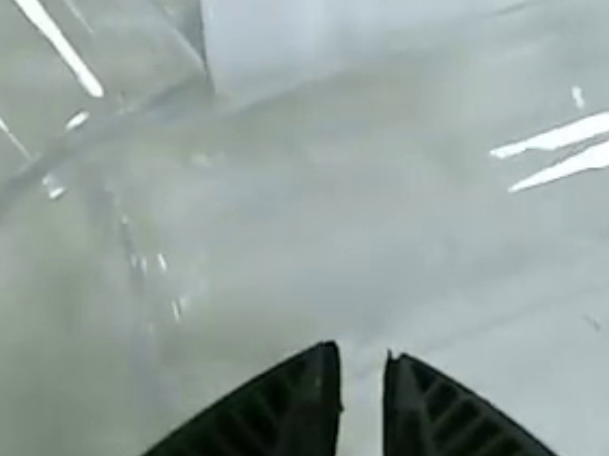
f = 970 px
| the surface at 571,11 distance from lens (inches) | 7.1 |
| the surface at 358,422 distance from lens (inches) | 6.5 |
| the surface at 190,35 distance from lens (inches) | 7.0 |
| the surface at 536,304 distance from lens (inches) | 6.7 |
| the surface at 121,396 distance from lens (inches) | 6.4 |
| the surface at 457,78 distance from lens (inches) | 7.0 |
